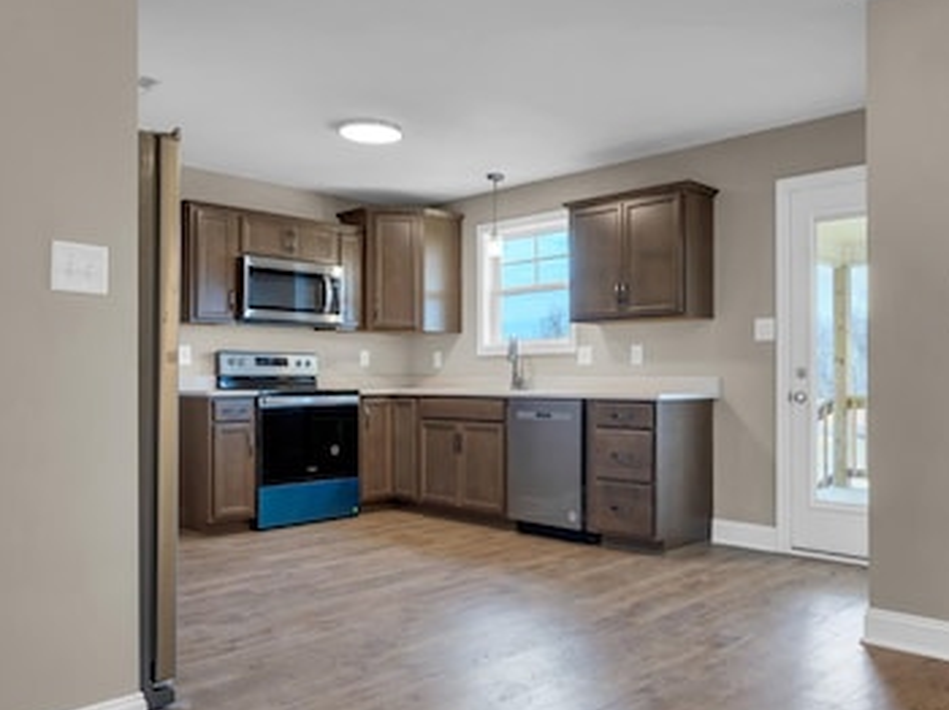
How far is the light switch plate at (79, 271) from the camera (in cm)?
202.7
